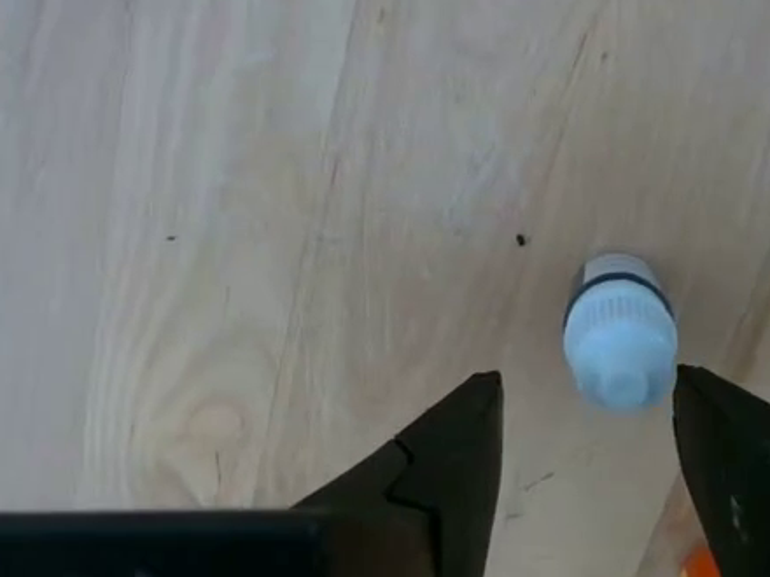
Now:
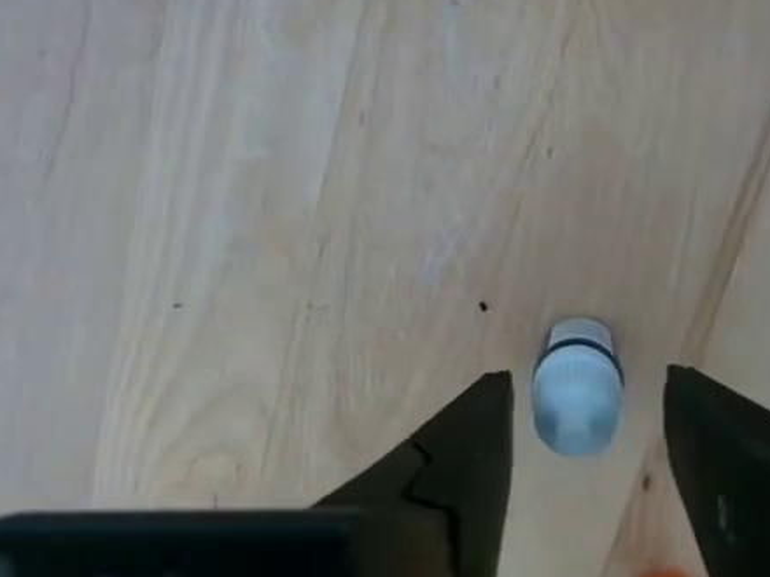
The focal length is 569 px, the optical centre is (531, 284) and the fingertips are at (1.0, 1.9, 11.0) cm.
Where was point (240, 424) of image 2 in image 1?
[244, 371]
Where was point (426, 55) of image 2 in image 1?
out of view
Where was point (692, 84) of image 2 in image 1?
out of view
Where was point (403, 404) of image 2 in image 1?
[428, 351]
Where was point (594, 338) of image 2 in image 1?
[639, 273]
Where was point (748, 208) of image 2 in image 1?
out of view
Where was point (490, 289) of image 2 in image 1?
[529, 220]
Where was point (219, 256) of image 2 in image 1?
[217, 179]
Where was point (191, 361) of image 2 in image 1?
[189, 298]
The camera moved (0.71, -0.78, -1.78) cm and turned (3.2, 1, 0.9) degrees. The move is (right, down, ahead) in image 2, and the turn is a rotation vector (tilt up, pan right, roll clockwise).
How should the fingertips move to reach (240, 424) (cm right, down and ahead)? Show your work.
Same point in image 1: (244, 371)
Lens distortion: small
Without the rotation = (244, 371) rotated by (-3.2, -1, -0.9) degrees = (230, 409)
Shift in y = 409 − 424 = -15 px
Pixels from centre = 409 − 284 = 125 px
Depth = (focal length × move down − pixels from centre × move ahead) ÷ shift = (569 × (-0.78) − 125 × (-1.78)) ÷ (-15) = (-443.82 − (-222.5)) ÷ (-15) = -221.32 ÷ (-15) = 14.8 cm
Right of the camera = (x − centre x) × depth ÷ focal length = (240 − 531) × 14.8 ÷ 569 = -7.6 cm
Down from the camera = (y − centre y) × depth ÷ focal length = (424 − 284) × 14.8 ÷ 569 = 3.6 cm
From the fingertips = (right, down, depth) − fingertips = (-7.6, 3.6, 14.8) − (1.0, 1.9, 11.0) = (-8.6, 1.7, 3.8) cm
Would closing now pinch that exact spot? no
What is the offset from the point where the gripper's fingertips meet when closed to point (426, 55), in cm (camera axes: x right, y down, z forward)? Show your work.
Same point in image 1: out of view, so can't triangulate
Depth by eye ≈ 12.6 cm
Right of the camera = (x − centre x) × depth ÷ focal length = (426 − 531) × 12.6 ÷ 569 = -2.3 cm
Down from the camera = (y − centre y) × depth ÷ focal length = (55 − 284) × 12.6 ÷ 569 = -5.1 cm
From the fingertips = (right, down, depth) − fingertips = (-2.3, -5.1, 12.6) − (1.0, 1.9, 11.0) = (-3.3, -7.0, 1.6) cm
Would closing now pinch that exact spot? no
